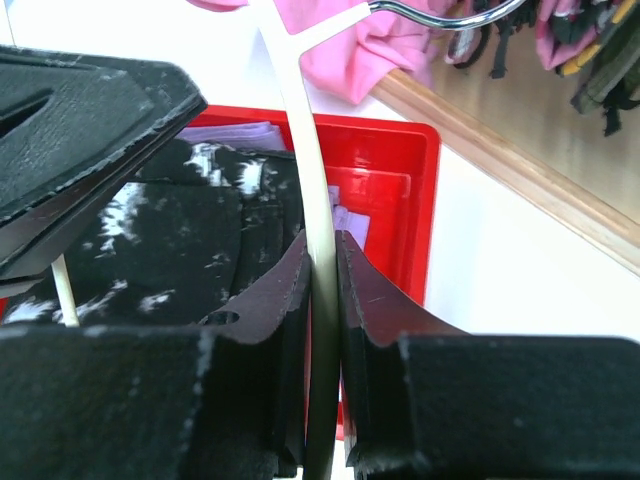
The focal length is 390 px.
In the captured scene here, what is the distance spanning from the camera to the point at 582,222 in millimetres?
375

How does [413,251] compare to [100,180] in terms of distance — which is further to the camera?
[413,251]

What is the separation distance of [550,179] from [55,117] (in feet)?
1.30

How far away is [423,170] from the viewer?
374 mm

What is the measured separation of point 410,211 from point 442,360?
38.1 cm

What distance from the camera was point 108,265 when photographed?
38.7 cm

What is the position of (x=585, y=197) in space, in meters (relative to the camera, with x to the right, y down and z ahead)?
(0.255, -0.012, 0.361)

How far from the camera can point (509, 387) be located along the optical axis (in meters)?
0.04

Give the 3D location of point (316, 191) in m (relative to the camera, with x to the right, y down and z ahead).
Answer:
(0.001, -0.007, 0.122)

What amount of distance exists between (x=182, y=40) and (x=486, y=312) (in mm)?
571

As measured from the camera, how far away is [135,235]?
38.8cm

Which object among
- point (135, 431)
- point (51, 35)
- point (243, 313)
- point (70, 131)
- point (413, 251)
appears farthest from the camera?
point (51, 35)

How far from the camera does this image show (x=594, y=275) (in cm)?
39.0

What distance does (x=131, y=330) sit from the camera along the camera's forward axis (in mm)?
36

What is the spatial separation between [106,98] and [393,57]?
1.322ft

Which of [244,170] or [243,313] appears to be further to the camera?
[244,170]

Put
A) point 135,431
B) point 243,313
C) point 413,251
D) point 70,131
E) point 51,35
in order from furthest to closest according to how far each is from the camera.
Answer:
point 51,35, point 413,251, point 70,131, point 243,313, point 135,431

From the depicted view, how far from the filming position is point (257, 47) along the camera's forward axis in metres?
0.60

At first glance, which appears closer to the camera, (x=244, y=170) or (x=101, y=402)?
(x=101, y=402)

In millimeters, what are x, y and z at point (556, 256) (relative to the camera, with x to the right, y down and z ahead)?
(257, 47, 406)

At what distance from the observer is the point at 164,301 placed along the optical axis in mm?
361

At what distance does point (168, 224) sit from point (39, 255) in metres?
0.26

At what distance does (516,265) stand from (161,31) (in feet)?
1.99
